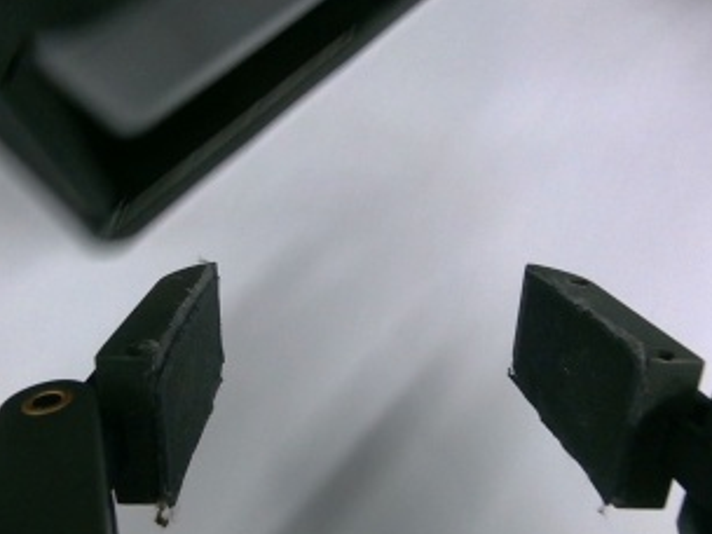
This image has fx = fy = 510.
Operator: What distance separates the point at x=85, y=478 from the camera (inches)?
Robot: 2.1 in.
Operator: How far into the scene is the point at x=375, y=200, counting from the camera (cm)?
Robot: 20.4 cm.
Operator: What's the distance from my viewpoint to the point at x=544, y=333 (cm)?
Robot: 9.5 cm.
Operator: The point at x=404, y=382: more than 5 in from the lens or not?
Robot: Yes.
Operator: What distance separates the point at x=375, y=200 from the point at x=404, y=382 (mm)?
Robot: 73 mm.
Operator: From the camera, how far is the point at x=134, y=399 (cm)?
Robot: 6.8 cm.
